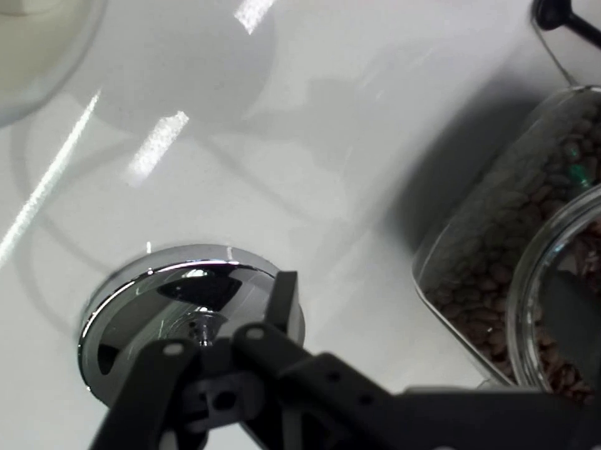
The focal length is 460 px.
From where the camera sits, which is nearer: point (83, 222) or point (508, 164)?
point (508, 164)

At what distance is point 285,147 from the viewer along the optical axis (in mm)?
243

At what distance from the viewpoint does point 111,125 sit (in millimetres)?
218

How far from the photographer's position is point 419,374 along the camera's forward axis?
370mm

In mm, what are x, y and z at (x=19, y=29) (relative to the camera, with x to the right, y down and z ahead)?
(-111, -78, 192)

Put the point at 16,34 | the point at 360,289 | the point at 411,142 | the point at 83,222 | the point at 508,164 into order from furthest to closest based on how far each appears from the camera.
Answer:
1. the point at 360,289
2. the point at 411,142
3. the point at 83,222
4. the point at 508,164
5. the point at 16,34

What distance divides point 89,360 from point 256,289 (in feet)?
0.321

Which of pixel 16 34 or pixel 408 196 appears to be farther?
pixel 408 196

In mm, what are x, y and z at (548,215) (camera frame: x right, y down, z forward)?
(103, -4, 184)

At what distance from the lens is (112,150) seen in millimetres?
223

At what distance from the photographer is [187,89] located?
217 millimetres

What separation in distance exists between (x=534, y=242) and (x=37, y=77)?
21.3 cm

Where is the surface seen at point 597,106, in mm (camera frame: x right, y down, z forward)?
(127, -51, 188)

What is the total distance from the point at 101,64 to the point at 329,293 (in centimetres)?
18.3

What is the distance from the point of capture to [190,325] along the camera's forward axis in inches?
10.59

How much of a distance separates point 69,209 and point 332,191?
134 millimetres

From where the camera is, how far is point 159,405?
9.1 centimetres

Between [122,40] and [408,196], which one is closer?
[122,40]

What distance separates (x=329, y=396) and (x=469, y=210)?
0.532 feet

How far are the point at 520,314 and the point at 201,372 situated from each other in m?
0.125

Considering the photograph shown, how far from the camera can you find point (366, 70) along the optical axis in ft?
0.762

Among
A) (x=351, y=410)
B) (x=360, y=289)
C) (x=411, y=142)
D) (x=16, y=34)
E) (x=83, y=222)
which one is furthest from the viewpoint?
(x=360, y=289)

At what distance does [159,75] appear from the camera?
21.1 centimetres
